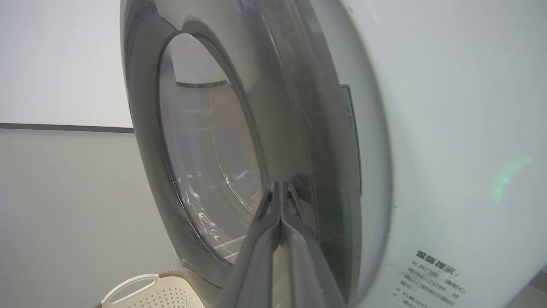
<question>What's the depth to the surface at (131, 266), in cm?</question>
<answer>59.4 cm</answer>
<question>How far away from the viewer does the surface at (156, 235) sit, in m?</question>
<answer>0.698 m</answer>
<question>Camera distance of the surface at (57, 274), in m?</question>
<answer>0.540 m</answer>
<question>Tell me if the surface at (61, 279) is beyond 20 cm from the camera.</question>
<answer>yes</answer>
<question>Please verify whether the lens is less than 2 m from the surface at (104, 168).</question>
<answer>yes</answer>
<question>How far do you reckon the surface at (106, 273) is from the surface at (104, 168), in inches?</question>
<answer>25.3 in</answer>
